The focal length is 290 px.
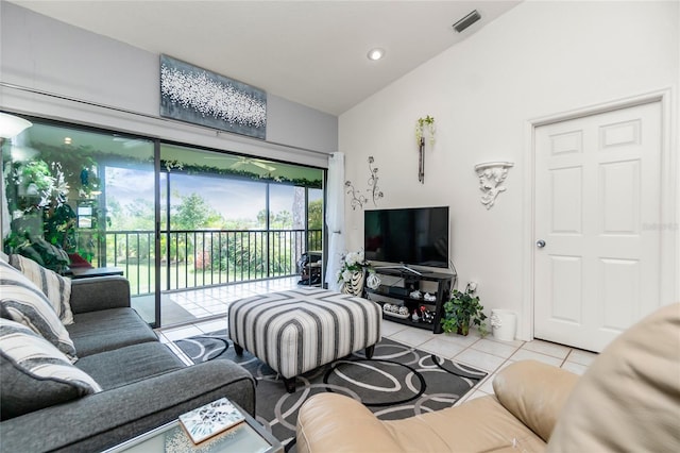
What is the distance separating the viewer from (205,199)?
5.48 metres

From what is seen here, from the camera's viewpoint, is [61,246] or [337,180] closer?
[61,246]

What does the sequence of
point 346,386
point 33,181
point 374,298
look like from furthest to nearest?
point 374,298 → point 33,181 → point 346,386

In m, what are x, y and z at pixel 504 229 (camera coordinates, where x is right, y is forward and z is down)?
(1.56, 2.73, 0.03)

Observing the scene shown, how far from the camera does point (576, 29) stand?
2346 millimetres

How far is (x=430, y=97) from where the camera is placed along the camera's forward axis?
10.8 feet

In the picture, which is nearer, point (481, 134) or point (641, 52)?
point (641, 52)

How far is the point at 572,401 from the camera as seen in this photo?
1.25ft

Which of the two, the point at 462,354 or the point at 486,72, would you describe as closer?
the point at 462,354

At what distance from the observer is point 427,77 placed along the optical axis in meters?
3.31

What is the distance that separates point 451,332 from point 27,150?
394 cm

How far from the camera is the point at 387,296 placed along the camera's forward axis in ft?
10.7

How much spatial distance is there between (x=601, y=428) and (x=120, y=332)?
2.05m

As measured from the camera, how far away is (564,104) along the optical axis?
7.91 feet

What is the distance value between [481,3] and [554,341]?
3.09 m

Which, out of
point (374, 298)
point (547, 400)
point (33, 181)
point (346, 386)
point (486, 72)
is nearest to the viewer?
point (547, 400)

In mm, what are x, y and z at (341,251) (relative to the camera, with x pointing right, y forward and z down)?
(23, 4199, 365)

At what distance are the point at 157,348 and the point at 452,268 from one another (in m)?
2.71

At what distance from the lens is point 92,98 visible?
7.85 feet

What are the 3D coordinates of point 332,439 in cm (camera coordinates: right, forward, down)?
(-2, 69, 52)

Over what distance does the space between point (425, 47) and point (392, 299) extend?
2.92 metres

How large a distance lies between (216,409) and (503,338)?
2.66 metres

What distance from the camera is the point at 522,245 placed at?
261cm
